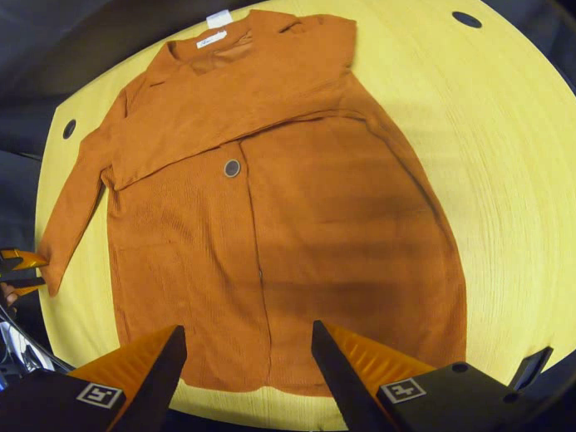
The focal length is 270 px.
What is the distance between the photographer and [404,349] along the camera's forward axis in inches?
8.86

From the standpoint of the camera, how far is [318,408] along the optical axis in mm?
241

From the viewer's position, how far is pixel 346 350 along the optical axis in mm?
110

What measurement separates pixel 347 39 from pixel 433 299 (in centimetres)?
35.8

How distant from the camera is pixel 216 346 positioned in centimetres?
27.3

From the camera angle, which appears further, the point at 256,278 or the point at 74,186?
the point at 74,186

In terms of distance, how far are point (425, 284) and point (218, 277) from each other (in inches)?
8.54

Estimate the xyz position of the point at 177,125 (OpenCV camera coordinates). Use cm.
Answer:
(-14.8, -14.3, 32.6)

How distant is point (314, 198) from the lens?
0.274 m

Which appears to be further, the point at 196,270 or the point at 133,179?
the point at 133,179

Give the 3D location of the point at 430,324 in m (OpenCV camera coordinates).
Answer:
(0.148, 0.122, 0.223)

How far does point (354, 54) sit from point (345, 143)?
16.2cm

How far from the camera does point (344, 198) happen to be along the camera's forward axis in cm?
26.7

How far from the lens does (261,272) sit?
27.5 centimetres

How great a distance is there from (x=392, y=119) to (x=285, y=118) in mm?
123

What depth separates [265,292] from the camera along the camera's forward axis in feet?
0.888

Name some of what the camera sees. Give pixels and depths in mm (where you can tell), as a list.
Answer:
- yellow wooden desk [529,179]
- sleeve [72,204]: 384 mm
- white tag [217,19]: 367 mm
- garment [263,221]: 282 mm

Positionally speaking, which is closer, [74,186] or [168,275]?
[168,275]
